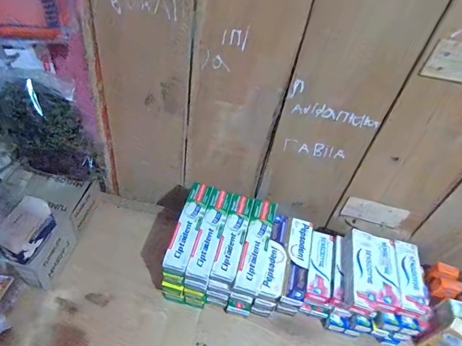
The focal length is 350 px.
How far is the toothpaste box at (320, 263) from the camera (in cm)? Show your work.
Edges: (325, 233), (317, 304)
Real size ≈ 15.2 cm
Apparent size = sqrt((325 - 317)^2 + (304 - 233)^2) = 71 px
Depth = focal length * real size / apparent size = 350 * 15.2 / 71 = 74.9 cm
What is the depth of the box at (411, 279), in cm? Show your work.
Edges: (408, 242), (415, 315)
Real size ≈ 14.8 cm
Apparent size = sqrt((415 - 408)^2 + (315 - 242)^2) = 73 px
Depth = focal length * real size / apparent size = 350 * 14.8 / 73 = 71.0 cm
